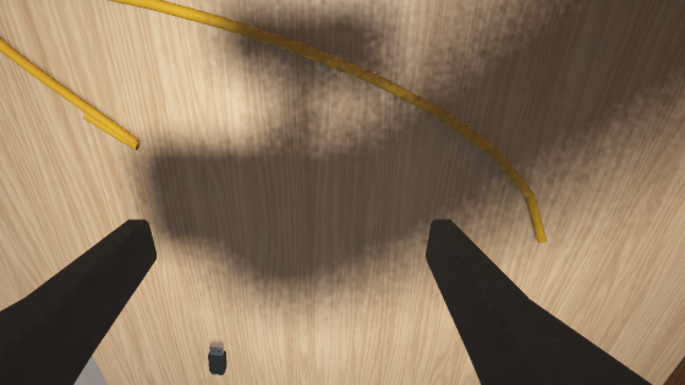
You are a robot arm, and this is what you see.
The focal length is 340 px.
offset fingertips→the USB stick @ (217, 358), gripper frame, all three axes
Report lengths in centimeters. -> left by 8.3 cm; down by 20.6 cm; forward by 11.3 cm
